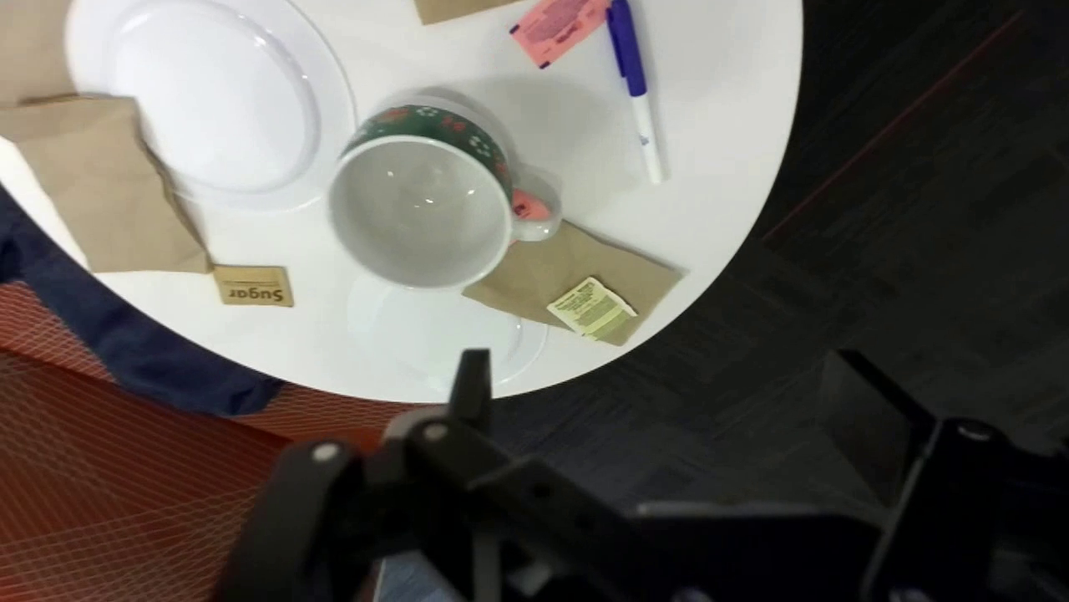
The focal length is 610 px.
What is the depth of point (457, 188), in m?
0.46
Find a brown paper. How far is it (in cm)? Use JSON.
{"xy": [544, 268], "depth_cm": 52.1}
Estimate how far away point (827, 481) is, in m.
1.99
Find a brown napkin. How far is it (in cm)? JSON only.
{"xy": [76, 135], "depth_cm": 44.5}
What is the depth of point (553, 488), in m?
0.09
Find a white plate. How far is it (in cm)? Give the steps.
Pixel: (413, 327)
Opposite edges: (348, 303), (523, 370)
Apparent span = √((523 − 348)² + (370 − 303)²) = 187 px
Real span ≈ 17.7 cm
Depth = focal length × real span ÷ apparent span = 610 × 17.7 ÷ 187 = 57.7 cm
